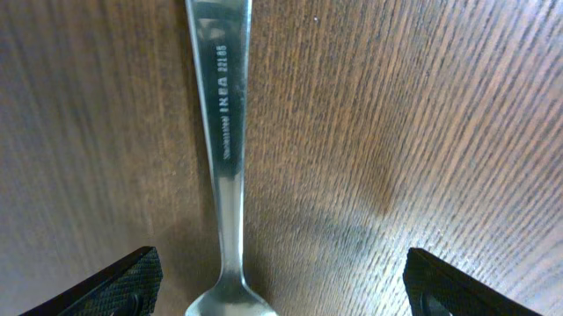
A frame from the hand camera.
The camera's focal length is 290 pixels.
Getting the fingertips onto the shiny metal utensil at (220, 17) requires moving 1.5 centimeters to the left, 7.3 centimeters up and 0.8 centimeters forward.
